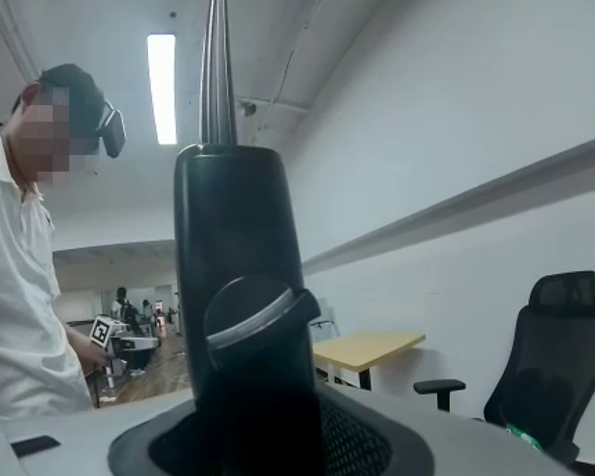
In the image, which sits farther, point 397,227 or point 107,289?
point 107,289

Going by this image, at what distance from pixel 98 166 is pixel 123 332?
3288 millimetres

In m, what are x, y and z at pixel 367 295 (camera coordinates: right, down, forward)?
(0.642, 0.500, 1.814)

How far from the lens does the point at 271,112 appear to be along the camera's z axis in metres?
2.310

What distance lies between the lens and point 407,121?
4.318ft

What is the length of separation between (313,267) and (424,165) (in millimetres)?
1717

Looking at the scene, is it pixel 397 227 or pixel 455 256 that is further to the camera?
pixel 397 227

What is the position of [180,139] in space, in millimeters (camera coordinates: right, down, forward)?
(-1436, -1329, 2390)

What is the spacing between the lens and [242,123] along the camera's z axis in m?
2.523

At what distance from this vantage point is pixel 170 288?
162.02 inches

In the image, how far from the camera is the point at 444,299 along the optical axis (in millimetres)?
1177

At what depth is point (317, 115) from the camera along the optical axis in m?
2.220

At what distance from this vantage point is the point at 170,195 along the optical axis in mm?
3049

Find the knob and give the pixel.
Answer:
(258,312)

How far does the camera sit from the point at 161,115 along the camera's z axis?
164.2 centimetres

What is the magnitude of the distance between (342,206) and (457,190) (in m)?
1.030

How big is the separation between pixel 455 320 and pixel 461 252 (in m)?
0.415

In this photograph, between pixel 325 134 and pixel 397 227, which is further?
pixel 325 134
